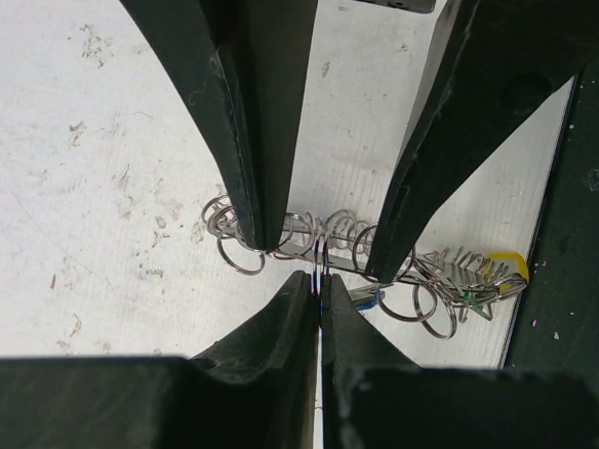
how far away is the spot at pixel column 508, row 378 from the spot at pixel column 413, row 230
I need it in cm. Number only.
8.1

how far away is the spot at pixel column 509, row 180 from the spot at pixel column 246, row 333
I need it in cm. Number only.
23.5

how far away is the spot at pixel column 444, row 50 from the spot at pixel column 554, row 193
I need it in cm. Number only.
23.4

How far away from the viewer does the spot at pixel column 235, row 80 sit (cm)? Number only.
8.7

